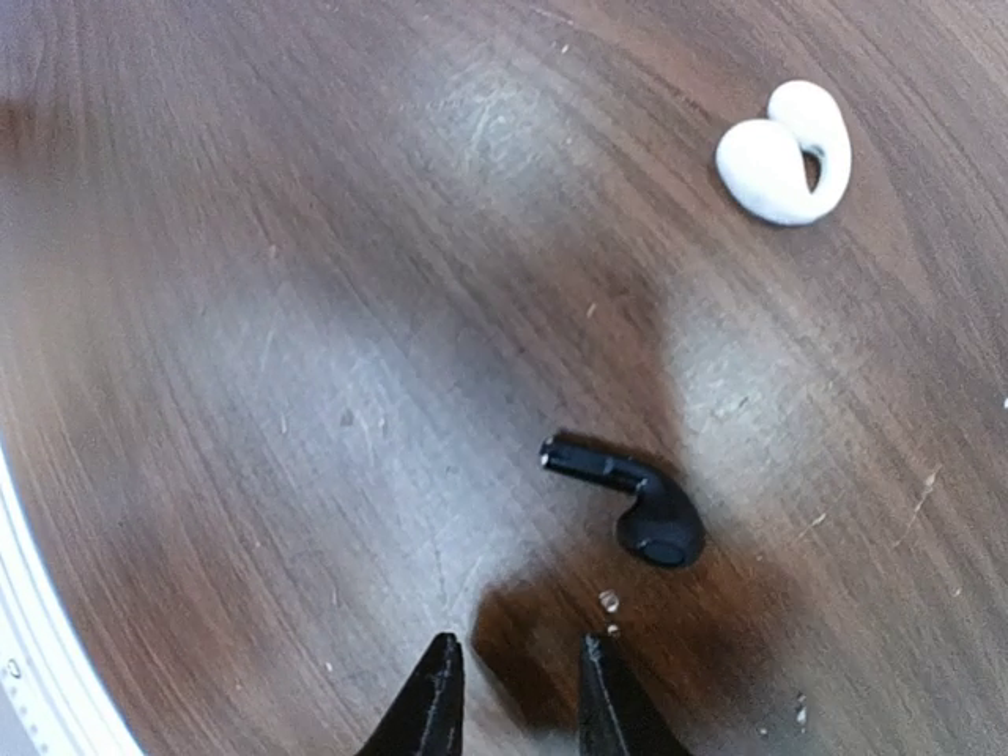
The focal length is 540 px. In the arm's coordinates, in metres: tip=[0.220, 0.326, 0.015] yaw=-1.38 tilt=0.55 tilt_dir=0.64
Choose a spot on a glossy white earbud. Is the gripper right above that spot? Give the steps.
Glossy white earbud: at (761, 166)
Going straight down, the gripper lands at: (526, 651)
Offset right in the picture ≈ 0.045 m
Offset up in the picture ≈ 0.086 m
Picture right, in the arm's axes = (cos(yaw), sin(yaw)) = (cos(-1.38), sin(-1.38)) = (0.190, -0.982)
Picture up, in the arm's axes = (-sin(yaw), cos(yaw)) = (0.982, 0.190)
Move = offset right × picture right + offset up × picture up = 0.045 × (0.190, -0.982) + 0.086 × (0.982, 0.190) = (0.093, -0.028) m
New position = tip + move = (0.220, 0.326) + (0.093, -0.028) = (0.313, 0.298) m
Distance to move = √(0.093² + (-0.028)²) = 0.097 m
Lined up (within 0.02 m)? 0.097 ≥ 0.02, so no
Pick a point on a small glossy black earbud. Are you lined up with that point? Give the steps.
Small glossy black earbud: at (659, 528)
Going straight down, the gripper lands at: (526, 651)
Offset right in the picture ≈ 0.026 m
Offset up in the picture ≈ 0.028 m
Picture right, in the arm's axes = (cos(yaw), sin(yaw)) = (cos(-1.38), sin(-1.38)) = (0.190, -0.982)
Picture up, in the arm's axes = (-sin(yaw), cos(yaw)) = (0.982, 0.190)
Move = offset right × picture right + offset up × picture up = 0.026 × (0.190, -0.982) + 0.028 × (0.982, 0.190) = (0.032, -0.020) m
New position = tip + move = (0.220, 0.326) + (0.032, -0.020) = (0.252, 0.306) m
Distance to move = √(0.032² + (-0.020)²) = 0.038 m
Lined up (within 0.02 m)? 0.038 ≥ 0.02, so no
